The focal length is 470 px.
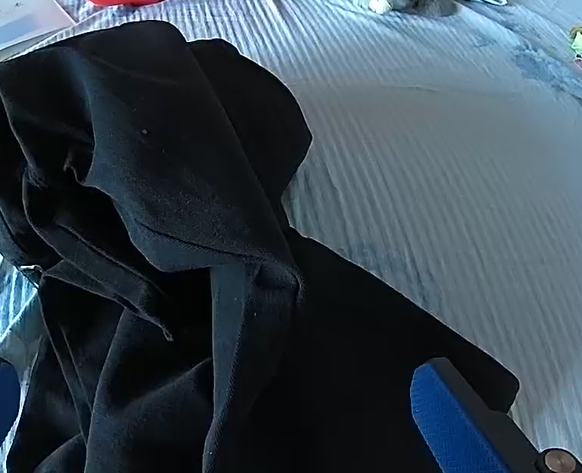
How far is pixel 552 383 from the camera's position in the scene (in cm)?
27.0

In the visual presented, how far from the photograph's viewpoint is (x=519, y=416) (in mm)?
258

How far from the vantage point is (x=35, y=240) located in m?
0.25

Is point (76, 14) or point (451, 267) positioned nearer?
point (451, 267)

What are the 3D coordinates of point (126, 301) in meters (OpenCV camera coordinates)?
(-0.089, 0.036, 0.244)

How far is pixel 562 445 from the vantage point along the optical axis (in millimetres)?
245

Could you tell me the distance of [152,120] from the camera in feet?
0.70

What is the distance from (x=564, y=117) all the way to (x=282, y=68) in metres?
0.30

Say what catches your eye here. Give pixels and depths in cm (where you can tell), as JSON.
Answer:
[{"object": "crumpled black garment", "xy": [170, 271]}, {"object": "blue striped bedspread", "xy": [483, 202], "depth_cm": 35.4}]

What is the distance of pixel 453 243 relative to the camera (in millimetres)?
332

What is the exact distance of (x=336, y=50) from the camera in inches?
18.41

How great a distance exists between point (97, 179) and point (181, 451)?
140 millimetres

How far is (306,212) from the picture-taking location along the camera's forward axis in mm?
346

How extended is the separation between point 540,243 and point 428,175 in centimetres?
10.7

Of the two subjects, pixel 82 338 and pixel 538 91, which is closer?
pixel 82 338

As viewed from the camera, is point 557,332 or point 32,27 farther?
point 32,27

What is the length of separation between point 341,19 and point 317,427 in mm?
454

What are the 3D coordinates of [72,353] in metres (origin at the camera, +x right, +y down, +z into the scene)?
(-0.136, 0.076, 0.269)
